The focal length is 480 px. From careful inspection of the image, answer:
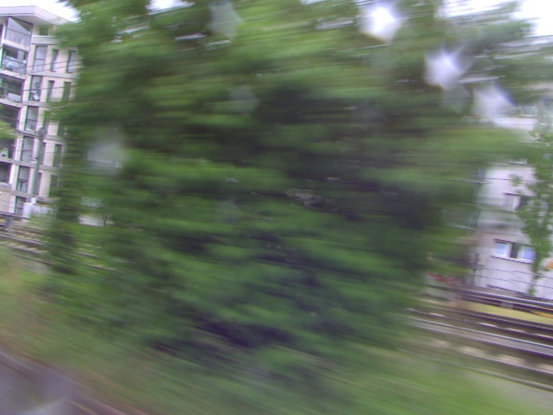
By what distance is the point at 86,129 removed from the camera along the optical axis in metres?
4.91

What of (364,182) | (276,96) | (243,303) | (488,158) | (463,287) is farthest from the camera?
(463,287)

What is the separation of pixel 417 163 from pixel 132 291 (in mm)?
3161

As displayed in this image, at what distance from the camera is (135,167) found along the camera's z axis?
400 cm

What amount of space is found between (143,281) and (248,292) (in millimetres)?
1299

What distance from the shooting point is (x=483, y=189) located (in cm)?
315

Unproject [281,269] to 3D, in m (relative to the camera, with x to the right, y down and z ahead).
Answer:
(0.04, 0.45, 3.64)

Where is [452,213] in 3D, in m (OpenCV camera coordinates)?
(1.29, 0.04, 3.42)

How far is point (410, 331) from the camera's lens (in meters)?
4.02

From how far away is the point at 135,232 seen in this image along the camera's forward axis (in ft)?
14.2

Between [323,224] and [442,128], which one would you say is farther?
[323,224]

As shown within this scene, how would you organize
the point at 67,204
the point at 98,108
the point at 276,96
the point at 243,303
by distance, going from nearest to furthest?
the point at 276,96, the point at 243,303, the point at 98,108, the point at 67,204

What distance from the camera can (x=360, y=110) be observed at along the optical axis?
2.97 meters

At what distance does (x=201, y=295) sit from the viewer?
375 centimetres

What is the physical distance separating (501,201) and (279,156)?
60.4 inches

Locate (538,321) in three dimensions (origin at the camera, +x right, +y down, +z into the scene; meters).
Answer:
(6.92, 2.89, 11.87)

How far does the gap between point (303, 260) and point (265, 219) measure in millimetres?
402

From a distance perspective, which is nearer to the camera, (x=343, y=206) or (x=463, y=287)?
(x=343, y=206)

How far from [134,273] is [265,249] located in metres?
1.60

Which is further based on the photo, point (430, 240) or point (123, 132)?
point (123, 132)

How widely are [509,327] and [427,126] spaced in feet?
32.4

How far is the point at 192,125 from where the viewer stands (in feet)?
12.5

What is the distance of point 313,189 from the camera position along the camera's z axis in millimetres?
4164
